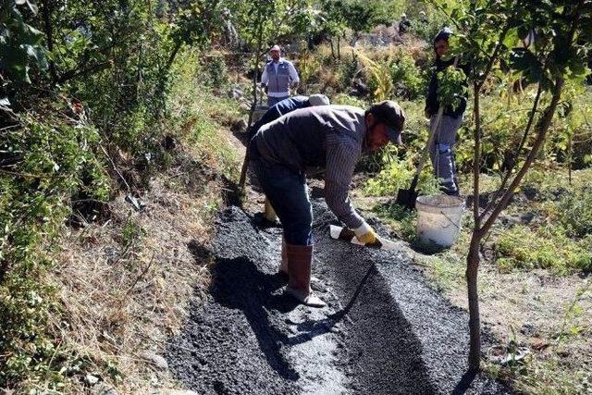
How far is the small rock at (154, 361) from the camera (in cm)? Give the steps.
Edge pixels: (141, 352), (168, 368)
Actual size: about 16.8 cm
Apparent size = sqrt((168 - 141)^2 + (368 - 352)^2) = 31 px
Focal length: about 630 px
Distance from the camera = focal length * actual size / apparent size = 630 * 16.8 / 31 = 341.4 cm
